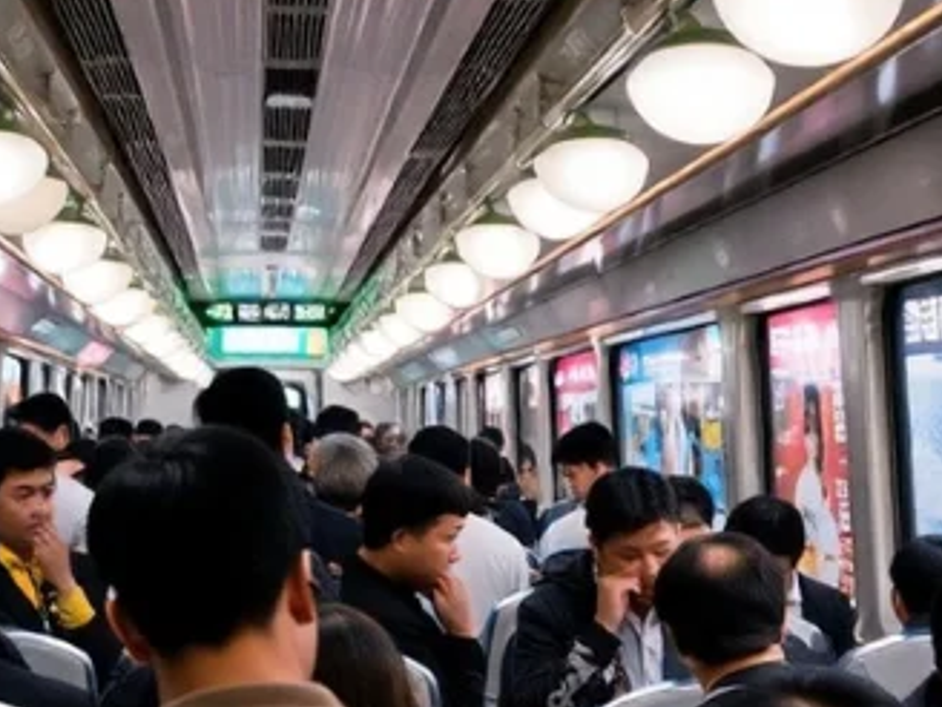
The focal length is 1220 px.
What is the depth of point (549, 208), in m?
4.98
